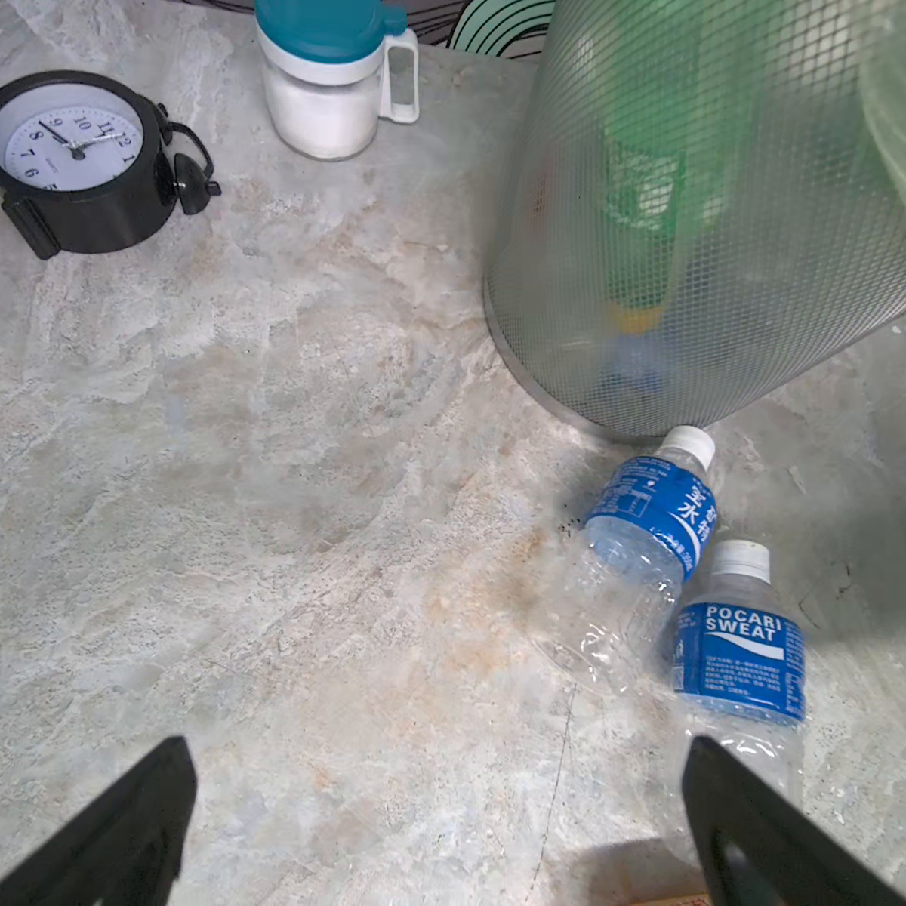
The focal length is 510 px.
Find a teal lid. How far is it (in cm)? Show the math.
Position in the image: (321, 29)
Edge pixels: (263, 31), (401, 31)
Apparent size = 401 - 263 = 138 px
Actual size: about 9.0 cm
Depth = focal length * actual size / apparent size = 510 * 9.0 / 138 = 33.3 cm
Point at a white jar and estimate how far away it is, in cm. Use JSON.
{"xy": [325, 96], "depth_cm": 35.0}
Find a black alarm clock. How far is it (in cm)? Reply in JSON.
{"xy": [69, 140], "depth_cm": 32.8}
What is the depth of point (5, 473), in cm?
28.5
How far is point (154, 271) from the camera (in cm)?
34.0
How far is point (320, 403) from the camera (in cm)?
33.1
